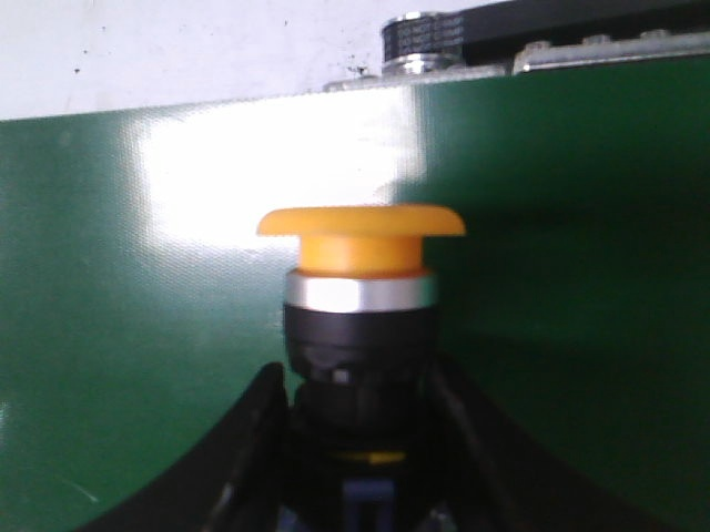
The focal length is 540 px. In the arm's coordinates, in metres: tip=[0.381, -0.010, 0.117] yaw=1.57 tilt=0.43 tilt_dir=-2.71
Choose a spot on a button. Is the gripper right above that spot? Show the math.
Button: pixel (361, 289)
Spot straight below the gripper: (365, 402)
Offset right in the picture: about 0.005 m
Offset up in the picture: about 0.025 m
Picture right, in the arm's axes = (cos(yaw), sin(yaw)) = (cos(1.57), sin(1.57)) = (0.001, 1.000)
Picture up, in the arm's axes = (-sin(yaw), cos(yaw)) = (-1.000, 0.001)
Move = offset right * picture right + offset up * picture up = 0.005 * (0.001, 1.000) + 0.025 * (-1.000, 0.001) = (-0.025, 0.005) m
New position = tip + move = (0.381, -0.010) + (-0.025, 0.005) = (0.356, -0.005) m
Length of the move = sqrt((-0.025)^2 + 0.005^2) = 0.025 m
Lined up (within 0.02 m)? 0.025 >= 0.02, so no
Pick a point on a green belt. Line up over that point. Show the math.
Green belt: pixel (133, 298)
Spot straight below the gripper: (365, 402)
Offset right in the picture: about -0.076 m
Offset up in the picture: about 0.021 m
Picture right, in the arm's axes = (cos(yaw), sin(yaw)) = (cos(1.57), sin(1.57)) = (0.001, 1.000)
Picture up, in the arm's axes = (-sin(yaw), cos(yaw)) = (-1.000, 0.001)
Move = offset right * picture right + offset up * picture up = -0.076 * (0.001, 1.000) + 0.021 * (-1.000, 0.001) = (-0.021, -0.076) m
New position = tip + move = (0.381, -0.010) + (-0.021, -0.076) = (0.360, -0.086) m
Length of the move = sqrt((-0.021)^2 + (-0.076)^2) = 0.079 m
Lined up to begin with (within 0.02 m)? 0.079 >= 0.02, so no
